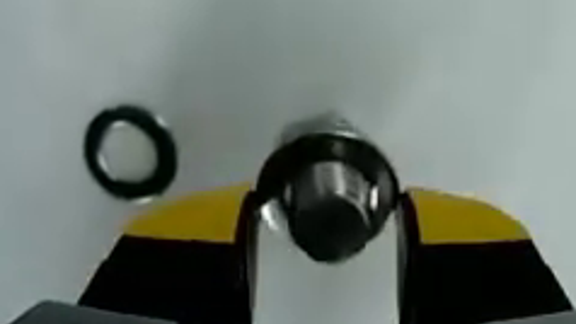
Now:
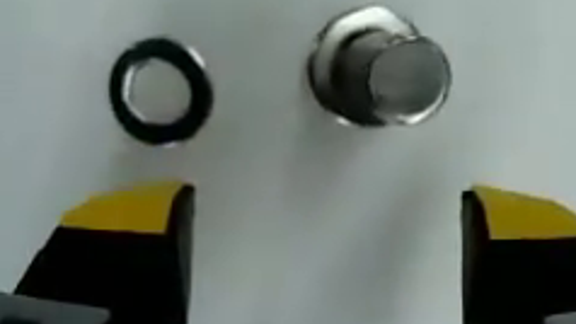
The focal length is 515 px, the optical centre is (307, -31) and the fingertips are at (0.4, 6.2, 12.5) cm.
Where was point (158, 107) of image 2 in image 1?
[128, 167]
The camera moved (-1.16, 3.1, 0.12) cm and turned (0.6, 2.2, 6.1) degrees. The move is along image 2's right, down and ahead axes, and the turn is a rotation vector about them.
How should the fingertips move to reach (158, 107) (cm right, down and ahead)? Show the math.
Match in image 1: (128, 167)
Lens distortion: too large to triangulate
Depth by eye ≈ 15.6 cm
Right of the camera ≈ -4.8 cm
Down from the camera ≈ 4.4 cm
From the fingertips = (right, down, depth) - fingertips = (-4.8, 4.4, 15.6) - (0.4, 6.2, 12.5) = (-5.2, -1.8, 3.1) cm
Between the fingers? no
